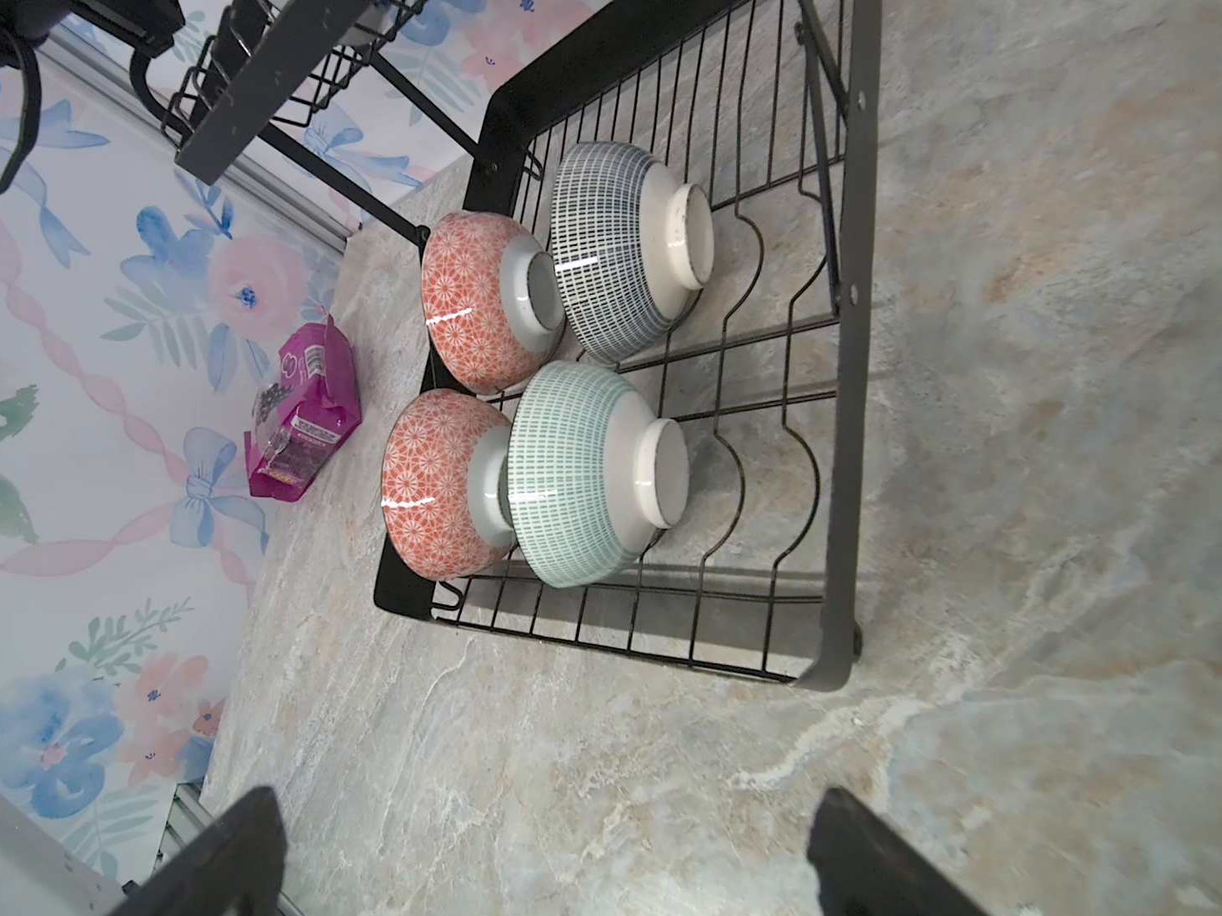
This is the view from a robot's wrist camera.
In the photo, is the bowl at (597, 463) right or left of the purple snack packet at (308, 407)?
right
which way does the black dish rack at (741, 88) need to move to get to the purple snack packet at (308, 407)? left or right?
left
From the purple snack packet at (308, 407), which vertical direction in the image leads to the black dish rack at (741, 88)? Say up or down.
up
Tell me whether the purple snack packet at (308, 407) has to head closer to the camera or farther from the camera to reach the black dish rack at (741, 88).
closer
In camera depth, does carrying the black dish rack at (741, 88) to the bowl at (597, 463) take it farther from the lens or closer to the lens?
closer
